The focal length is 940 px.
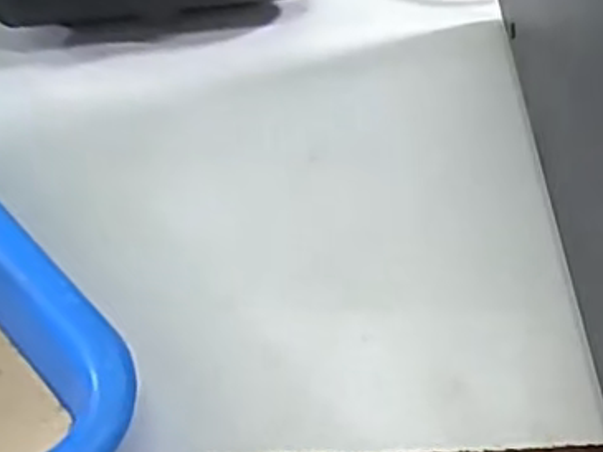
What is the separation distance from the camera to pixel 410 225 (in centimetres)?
28.1

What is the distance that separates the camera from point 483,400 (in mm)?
245

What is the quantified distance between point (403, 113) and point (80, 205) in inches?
4.18

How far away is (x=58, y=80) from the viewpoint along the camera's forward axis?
0.33m

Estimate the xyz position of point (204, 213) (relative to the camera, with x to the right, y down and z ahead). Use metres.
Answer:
(-0.029, -0.003, 0.291)

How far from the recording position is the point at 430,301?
0.27 meters

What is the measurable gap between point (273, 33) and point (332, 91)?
0.04 meters

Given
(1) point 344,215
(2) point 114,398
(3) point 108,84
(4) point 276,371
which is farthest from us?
(3) point 108,84

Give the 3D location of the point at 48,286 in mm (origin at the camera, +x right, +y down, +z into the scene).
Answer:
(-63, 15, 241)

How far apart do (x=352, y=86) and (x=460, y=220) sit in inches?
2.65

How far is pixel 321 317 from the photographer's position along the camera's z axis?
264 mm

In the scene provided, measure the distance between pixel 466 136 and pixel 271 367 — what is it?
0.10 m

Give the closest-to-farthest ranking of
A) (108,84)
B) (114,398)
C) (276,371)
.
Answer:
1. (114,398)
2. (276,371)
3. (108,84)

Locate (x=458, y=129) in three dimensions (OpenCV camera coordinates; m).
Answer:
(0.050, -0.031, 0.300)

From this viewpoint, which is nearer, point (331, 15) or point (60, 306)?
point (60, 306)

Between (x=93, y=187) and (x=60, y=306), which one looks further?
(x=93, y=187)

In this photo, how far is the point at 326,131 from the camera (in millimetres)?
309

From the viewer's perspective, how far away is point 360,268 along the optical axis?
10.79 inches

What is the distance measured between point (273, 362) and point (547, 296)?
0.08 meters

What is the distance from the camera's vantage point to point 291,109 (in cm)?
31.6

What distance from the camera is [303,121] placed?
31.3 centimetres

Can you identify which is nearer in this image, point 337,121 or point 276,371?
point 276,371

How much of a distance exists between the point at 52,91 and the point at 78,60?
18 mm
